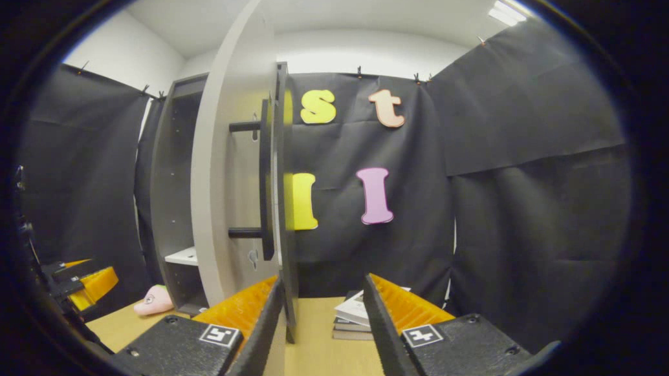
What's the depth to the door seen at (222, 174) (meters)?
0.136 metres.
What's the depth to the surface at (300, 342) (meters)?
0.478 metres.
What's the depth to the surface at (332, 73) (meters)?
1.138 metres.
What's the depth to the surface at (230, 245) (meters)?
0.140 metres.
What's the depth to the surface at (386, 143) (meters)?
1.049 metres.
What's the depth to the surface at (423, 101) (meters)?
1.082 metres.
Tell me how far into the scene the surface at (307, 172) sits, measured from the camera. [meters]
1.014 metres.
